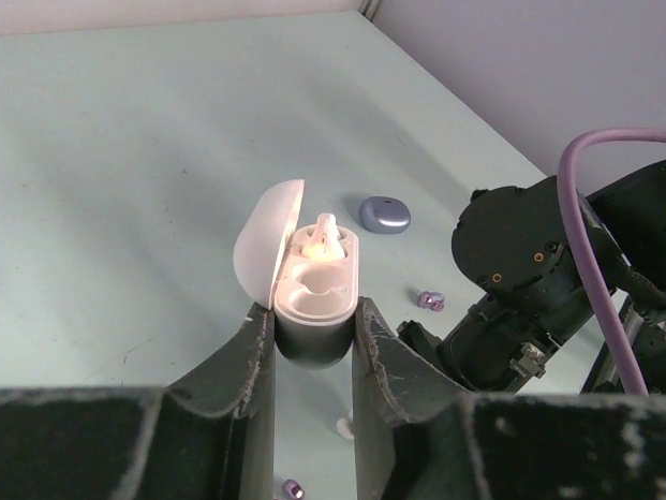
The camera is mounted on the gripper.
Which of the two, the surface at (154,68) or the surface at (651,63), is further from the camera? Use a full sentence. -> Between the surface at (651,63) and the surface at (154,68), the one that lies farther from the camera is the surface at (651,63).
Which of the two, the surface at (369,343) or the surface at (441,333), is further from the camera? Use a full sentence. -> Between the surface at (441,333) and the surface at (369,343), the one that lies farther from the camera is the surface at (441,333).
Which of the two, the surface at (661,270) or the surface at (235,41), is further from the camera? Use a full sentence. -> Between the surface at (235,41) and the surface at (661,270), the one that lies farther from the camera is the surface at (235,41).
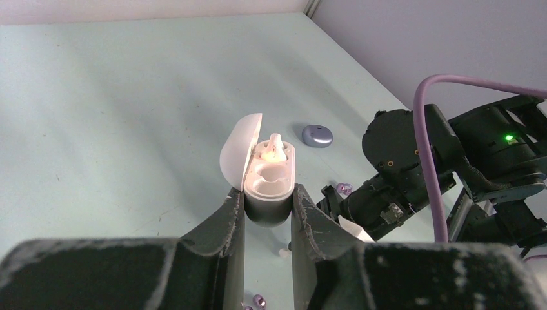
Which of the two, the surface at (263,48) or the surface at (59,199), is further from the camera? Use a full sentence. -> Between the surface at (59,199) and the surface at (263,48), the one that lies farther from the camera is the surface at (263,48).
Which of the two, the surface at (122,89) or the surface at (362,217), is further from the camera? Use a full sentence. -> Between the surface at (362,217) and the surface at (122,89), the one that lies farther from the camera is the surface at (122,89).
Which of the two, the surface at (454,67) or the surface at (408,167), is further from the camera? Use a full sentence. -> Between the surface at (408,167) and the surface at (454,67), the one that lies farther from the camera is the surface at (454,67).
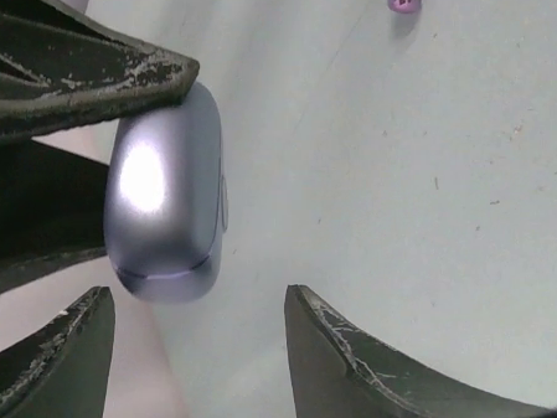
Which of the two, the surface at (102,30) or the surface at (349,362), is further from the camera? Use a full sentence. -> Between the surface at (349,362) and the surface at (102,30), the one that lies farther from the camera is the surface at (102,30).
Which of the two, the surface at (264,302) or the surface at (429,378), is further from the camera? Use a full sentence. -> Between the surface at (429,378) and the surface at (264,302), the one that lies farther from the camera is the surface at (264,302).
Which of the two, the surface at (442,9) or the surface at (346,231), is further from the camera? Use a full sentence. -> Between the surface at (346,231) and the surface at (442,9), the one that lies farther from the camera is the surface at (346,231).
